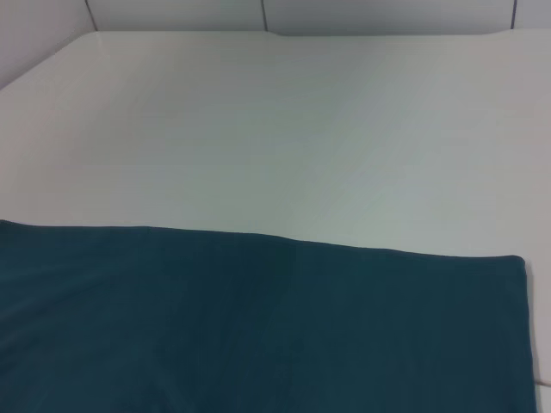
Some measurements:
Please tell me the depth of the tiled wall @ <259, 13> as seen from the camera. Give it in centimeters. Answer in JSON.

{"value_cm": 83.9}

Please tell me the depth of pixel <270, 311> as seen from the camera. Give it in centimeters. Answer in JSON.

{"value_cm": 42.1}

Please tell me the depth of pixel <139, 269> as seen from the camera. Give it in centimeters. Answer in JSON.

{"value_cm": 48.0}

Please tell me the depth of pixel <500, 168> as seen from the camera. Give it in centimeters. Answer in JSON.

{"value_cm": 51.3}

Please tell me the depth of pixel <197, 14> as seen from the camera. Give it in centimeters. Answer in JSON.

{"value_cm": 88.0}

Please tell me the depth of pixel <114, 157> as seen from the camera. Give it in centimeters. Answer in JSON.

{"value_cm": 64.4}

